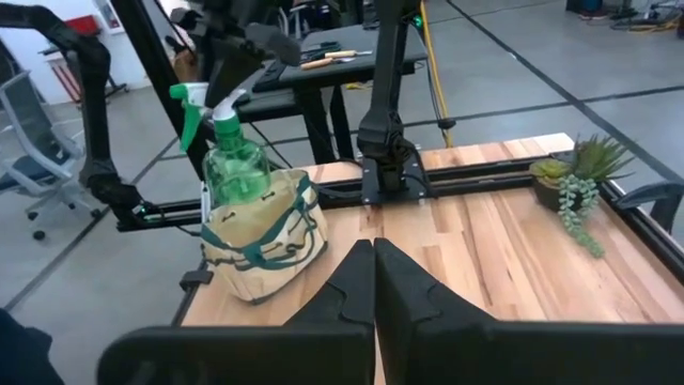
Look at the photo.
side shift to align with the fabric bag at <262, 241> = 12 centimetres to the left
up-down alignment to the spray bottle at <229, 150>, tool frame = 5 centimetres down
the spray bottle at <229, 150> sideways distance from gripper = 15 centimetres to the left
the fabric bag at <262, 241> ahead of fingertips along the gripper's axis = 33 centimetres
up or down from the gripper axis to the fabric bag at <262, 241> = down
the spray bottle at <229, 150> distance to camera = 44 centimetres
